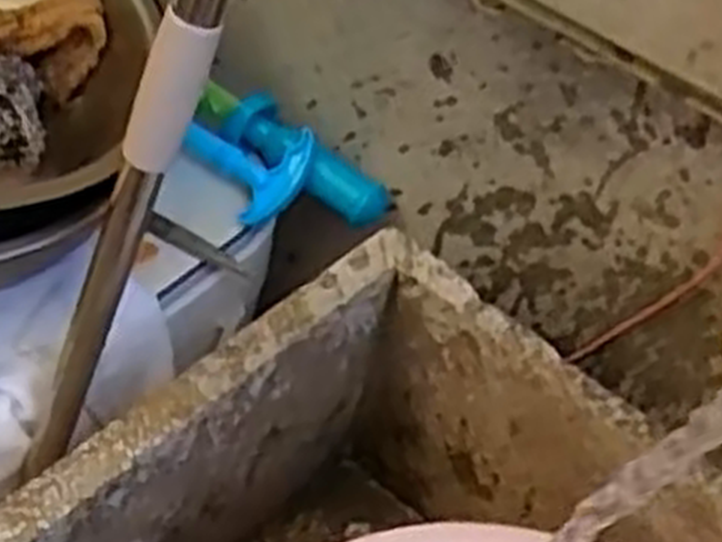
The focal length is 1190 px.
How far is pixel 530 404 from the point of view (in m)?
0.725

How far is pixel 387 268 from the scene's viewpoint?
744mm

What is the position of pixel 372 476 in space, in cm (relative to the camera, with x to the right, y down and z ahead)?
(0.6, 15.3, 89.3)

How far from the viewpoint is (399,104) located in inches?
31.56

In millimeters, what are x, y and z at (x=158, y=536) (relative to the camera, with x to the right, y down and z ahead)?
(-121, 158, 695)

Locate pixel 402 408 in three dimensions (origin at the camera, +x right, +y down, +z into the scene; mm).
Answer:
(25, 95, 827)

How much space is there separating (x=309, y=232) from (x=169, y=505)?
31.4 centimetres

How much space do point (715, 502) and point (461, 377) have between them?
0.531ft

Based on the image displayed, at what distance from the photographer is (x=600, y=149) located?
0.716 metres

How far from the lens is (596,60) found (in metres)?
0.692

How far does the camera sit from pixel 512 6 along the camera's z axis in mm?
707

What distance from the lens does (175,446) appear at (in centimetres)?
63.9

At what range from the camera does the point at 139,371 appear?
760 mm

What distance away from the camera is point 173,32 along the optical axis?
528 millimetres
